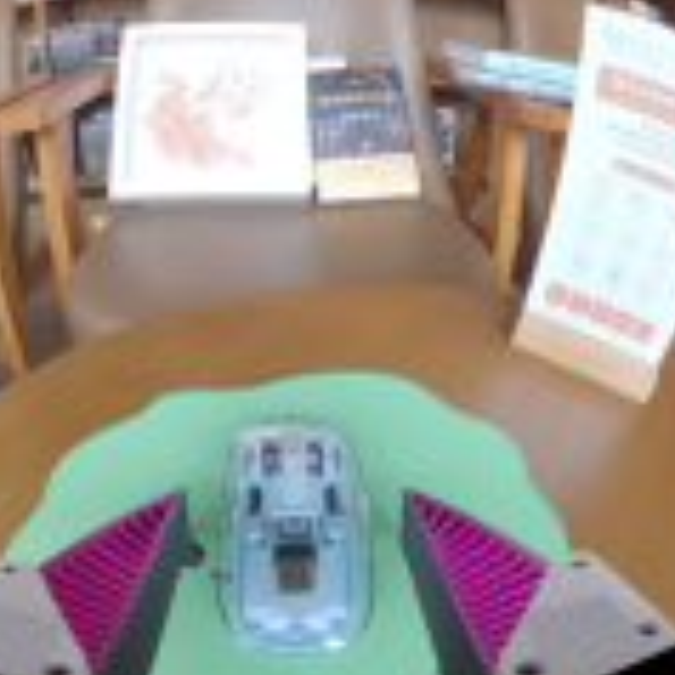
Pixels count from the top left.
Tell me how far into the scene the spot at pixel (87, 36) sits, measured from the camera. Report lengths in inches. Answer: Estimated at 50.2 in.
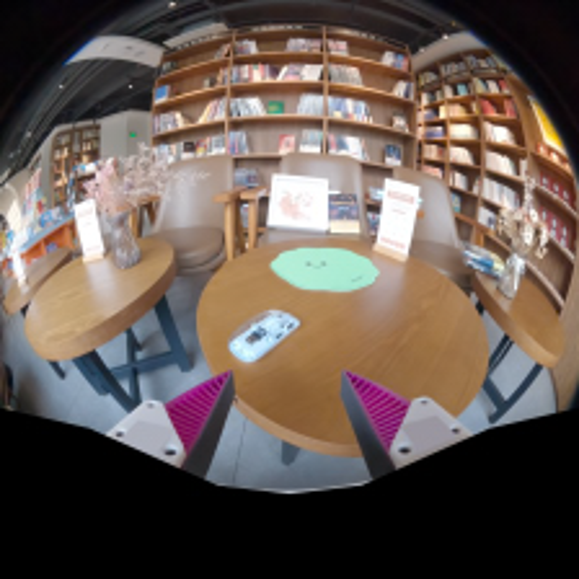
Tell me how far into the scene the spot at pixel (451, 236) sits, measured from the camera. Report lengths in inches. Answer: Estimated at 43.7 in.
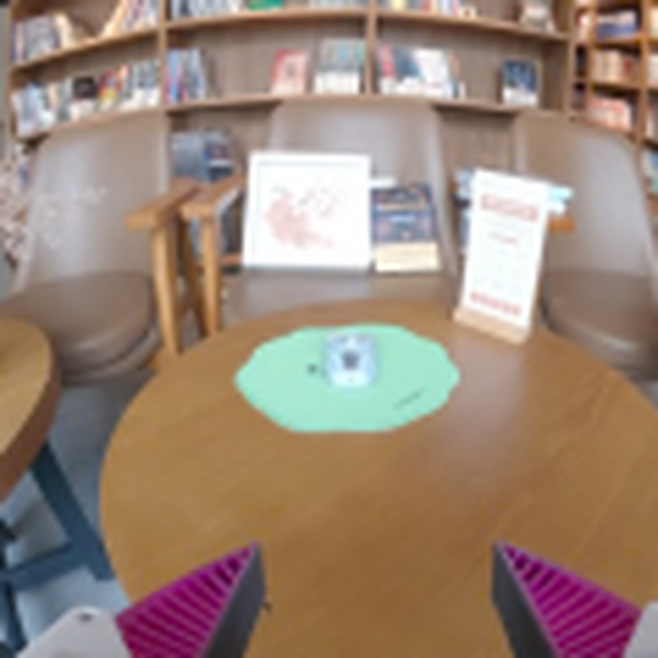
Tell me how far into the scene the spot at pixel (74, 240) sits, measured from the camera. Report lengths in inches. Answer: Estimated at 46.4 in.
